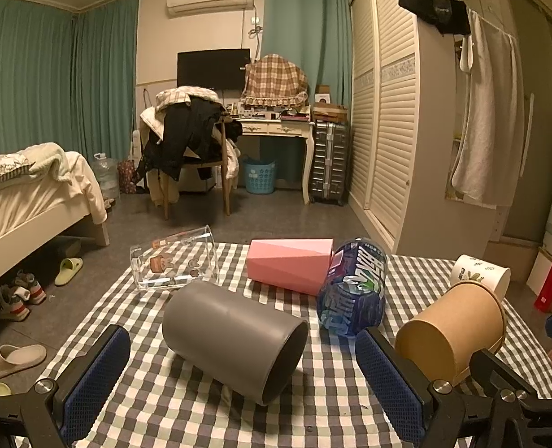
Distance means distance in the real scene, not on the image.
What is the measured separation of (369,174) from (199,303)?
6.242ft

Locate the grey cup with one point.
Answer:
(235, 340)

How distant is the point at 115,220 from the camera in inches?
71.30

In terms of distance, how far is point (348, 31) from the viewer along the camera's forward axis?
6.994 ft

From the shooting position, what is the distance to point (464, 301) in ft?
0.623

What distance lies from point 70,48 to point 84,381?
392.1 centimetres

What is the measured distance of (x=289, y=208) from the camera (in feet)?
7.344

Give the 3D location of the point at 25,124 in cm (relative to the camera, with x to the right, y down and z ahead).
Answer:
(-250.9, -113.5, 182.3)

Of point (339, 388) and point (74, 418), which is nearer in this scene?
point (74, 418)

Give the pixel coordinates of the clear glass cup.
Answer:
[173, 263]

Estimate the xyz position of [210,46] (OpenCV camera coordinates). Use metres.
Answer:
(-0.593, -1.812, 2.310)

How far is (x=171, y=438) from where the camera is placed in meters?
0.134

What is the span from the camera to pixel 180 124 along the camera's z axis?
1422 mm

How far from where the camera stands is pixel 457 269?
322mm

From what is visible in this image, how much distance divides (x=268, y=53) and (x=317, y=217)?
5.420 ft

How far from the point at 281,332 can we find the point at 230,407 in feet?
0.249

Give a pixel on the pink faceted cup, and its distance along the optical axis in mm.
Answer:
(287, 263), 301 mm

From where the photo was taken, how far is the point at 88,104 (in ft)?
8.481

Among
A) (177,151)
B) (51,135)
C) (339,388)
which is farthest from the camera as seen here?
(51,135)

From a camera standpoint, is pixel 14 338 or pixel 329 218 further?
pixel 329 218
